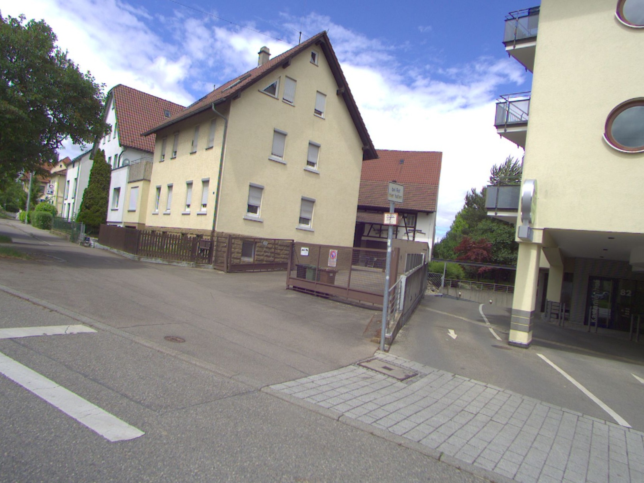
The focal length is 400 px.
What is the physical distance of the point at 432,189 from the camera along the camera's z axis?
39.6 metres

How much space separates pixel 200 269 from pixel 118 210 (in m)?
15.4

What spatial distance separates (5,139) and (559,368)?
16.4 meters

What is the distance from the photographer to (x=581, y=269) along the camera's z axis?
61.9 ft

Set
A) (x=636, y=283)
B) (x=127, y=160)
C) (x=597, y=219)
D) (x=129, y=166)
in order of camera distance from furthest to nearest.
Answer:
(x=127, y=160), (x=129, y=166), (x=636, y=283), (x=597, y=219)

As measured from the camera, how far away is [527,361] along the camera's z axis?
319 inches

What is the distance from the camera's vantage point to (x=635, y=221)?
8.82 metres

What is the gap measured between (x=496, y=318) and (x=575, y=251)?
4025 millimetres

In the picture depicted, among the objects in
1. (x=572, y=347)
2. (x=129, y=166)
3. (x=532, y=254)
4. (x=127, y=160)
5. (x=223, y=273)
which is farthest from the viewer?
(x=127, y=160)

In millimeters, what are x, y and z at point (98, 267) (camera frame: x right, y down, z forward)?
(-7717, 867, 13692)

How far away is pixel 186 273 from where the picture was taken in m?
15.6

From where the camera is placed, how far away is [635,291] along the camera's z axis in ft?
65.1

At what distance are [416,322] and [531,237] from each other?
4053mm

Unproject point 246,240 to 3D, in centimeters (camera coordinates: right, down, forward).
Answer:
(-367, -6, 1929)

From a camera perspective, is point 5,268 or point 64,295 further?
point 5,268

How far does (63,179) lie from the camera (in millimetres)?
57422

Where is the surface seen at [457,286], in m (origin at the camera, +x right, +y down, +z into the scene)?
(11.43, 3.64, 33.42)

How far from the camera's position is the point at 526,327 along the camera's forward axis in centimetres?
986

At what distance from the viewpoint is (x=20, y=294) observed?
24.4 ft

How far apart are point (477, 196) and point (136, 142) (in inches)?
1389

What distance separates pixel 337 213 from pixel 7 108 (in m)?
15.7

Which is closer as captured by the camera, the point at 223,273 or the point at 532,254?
the point at 532,254

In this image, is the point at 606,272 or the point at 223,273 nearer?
the point at 223,273
